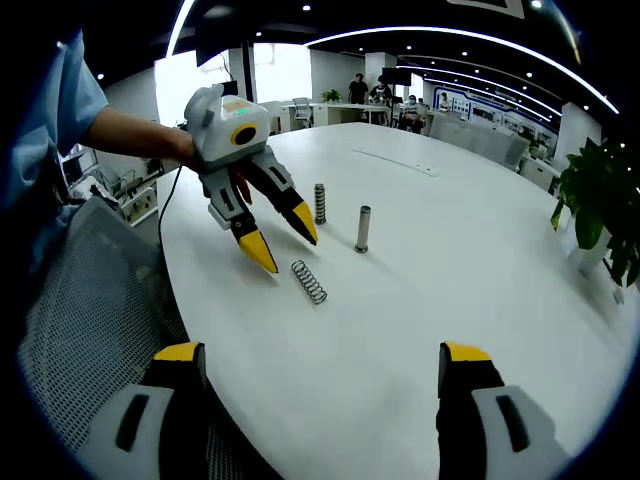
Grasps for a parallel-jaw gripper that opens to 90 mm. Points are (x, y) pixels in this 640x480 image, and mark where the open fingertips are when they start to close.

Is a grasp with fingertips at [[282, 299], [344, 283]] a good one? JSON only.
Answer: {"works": true}

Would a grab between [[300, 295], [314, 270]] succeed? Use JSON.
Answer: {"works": false, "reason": "slips"}

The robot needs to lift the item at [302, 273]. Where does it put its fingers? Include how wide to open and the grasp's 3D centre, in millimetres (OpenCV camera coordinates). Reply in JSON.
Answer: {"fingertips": [[291, 289], [322, 275]], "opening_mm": 36, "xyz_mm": [-17, 36, 217]}

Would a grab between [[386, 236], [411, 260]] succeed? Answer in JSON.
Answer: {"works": false, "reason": "misses"}

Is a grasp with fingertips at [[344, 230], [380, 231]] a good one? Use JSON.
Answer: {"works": true}

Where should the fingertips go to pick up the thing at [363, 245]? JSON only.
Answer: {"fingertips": [[355, 219], [372, 244]]}

